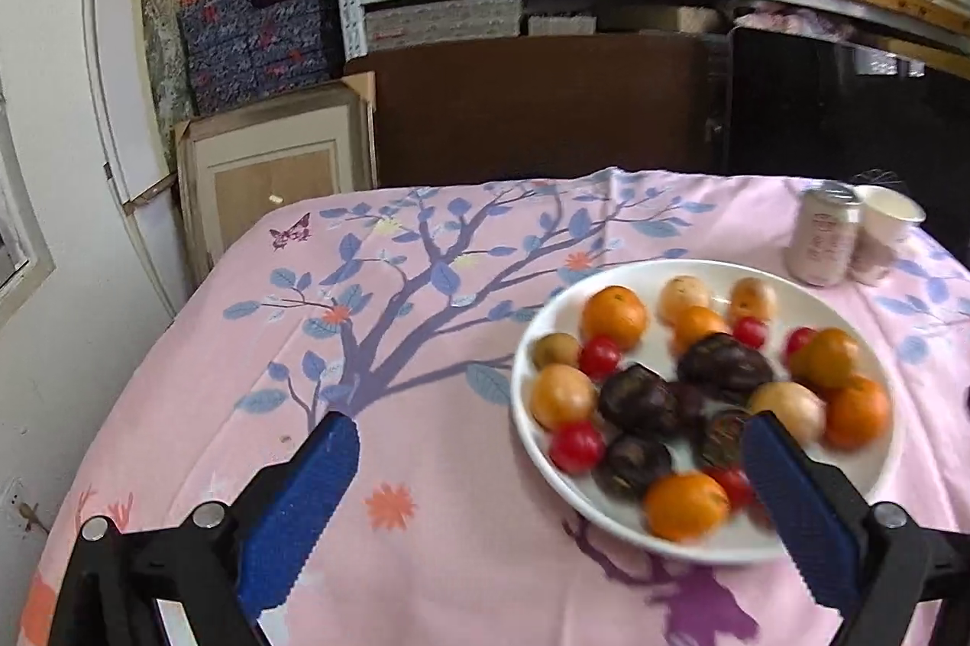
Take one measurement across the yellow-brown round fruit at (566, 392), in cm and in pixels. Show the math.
Real span ≈ 3.9 cm
Edges: (530, 403), (593, 385)
Apparent span = √((593 − 530)² + (403 − 385)²) = 66 px
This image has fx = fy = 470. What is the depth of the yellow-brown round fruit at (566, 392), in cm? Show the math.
Distance = focal length × real span ÷ apparent span = 470 × 3.9 ÷ 66 = 27.8 cm
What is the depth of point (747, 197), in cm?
54.5
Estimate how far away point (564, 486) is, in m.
0.217
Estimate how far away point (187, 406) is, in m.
0.286
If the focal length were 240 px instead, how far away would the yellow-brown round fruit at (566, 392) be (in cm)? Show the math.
Distance = focal length × real span ÷ apparent span = 240 × 3.9 ÷ 66 = 14.2 cm
